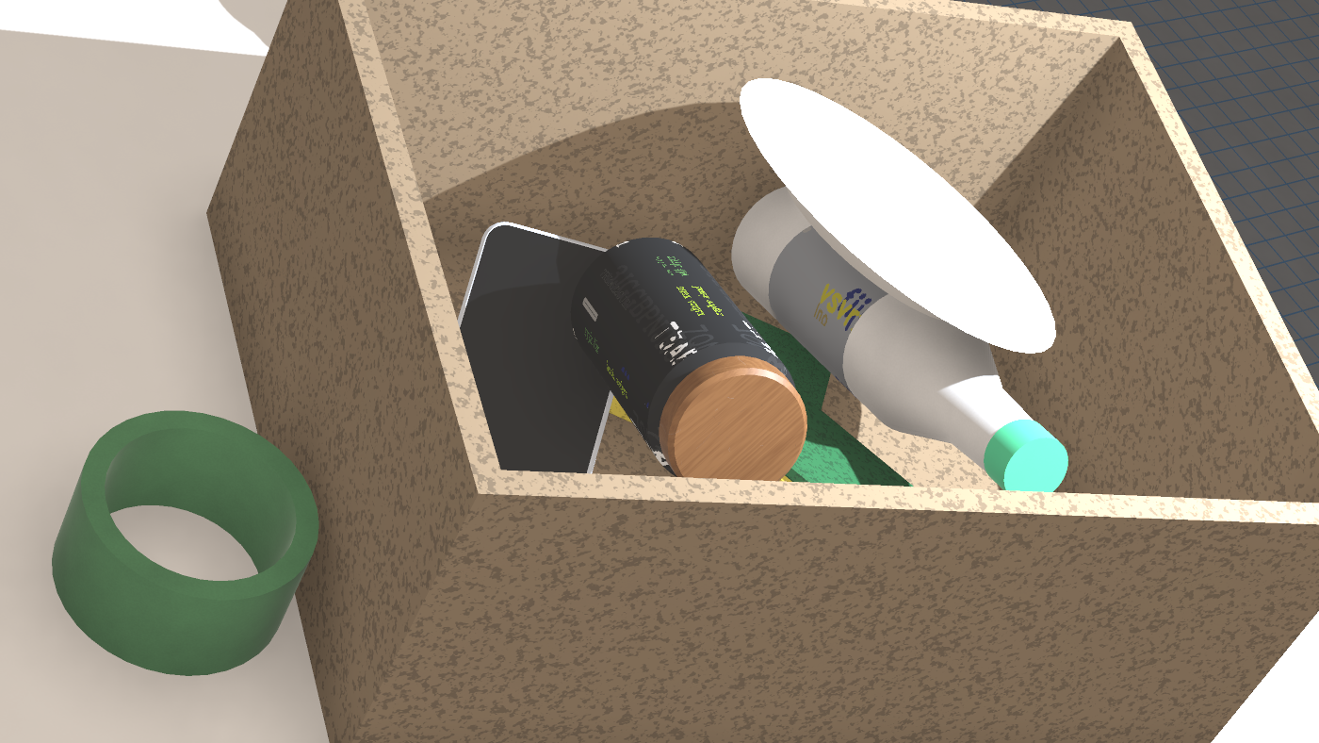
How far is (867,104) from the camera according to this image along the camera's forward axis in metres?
1.434

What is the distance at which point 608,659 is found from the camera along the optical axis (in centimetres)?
119.8

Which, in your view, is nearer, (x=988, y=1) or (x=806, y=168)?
(x=806, y=168)

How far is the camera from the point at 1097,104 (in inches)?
57.35

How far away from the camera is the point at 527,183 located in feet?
4.641

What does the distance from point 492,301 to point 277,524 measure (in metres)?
0.144

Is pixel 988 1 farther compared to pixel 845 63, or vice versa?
pixel 988 1

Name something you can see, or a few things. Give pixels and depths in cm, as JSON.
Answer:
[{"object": "plate", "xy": [896, 217], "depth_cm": 137.6}]

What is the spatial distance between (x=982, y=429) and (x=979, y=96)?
0.219m

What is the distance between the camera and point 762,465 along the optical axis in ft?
3.955

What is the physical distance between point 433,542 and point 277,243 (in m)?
0.220

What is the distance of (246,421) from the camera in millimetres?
1316

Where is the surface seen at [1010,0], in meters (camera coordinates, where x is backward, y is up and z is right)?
(-3.318, 0.392, 0.371)

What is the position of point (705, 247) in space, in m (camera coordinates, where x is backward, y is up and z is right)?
(-1.481, 0.059, 0.022)

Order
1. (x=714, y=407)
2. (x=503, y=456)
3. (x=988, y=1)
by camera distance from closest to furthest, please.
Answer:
1. (x=714, y=407)
2. (x=503, y=456)
3. (x=988, y=1)

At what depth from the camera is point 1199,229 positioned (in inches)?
54.30

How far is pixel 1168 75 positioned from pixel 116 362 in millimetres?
2185

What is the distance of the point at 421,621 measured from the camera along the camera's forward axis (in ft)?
3.762
